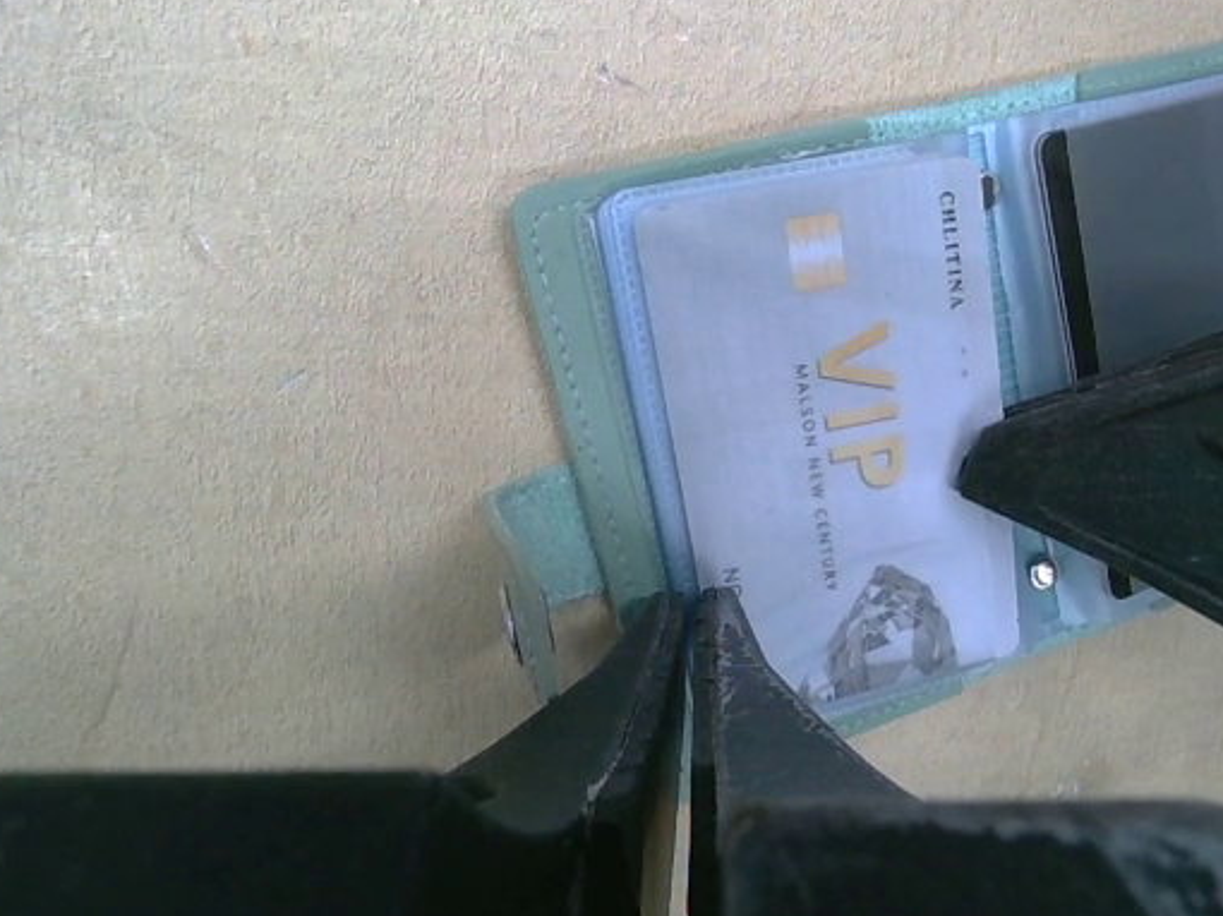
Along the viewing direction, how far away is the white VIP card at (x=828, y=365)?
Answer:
14.8 centimetres
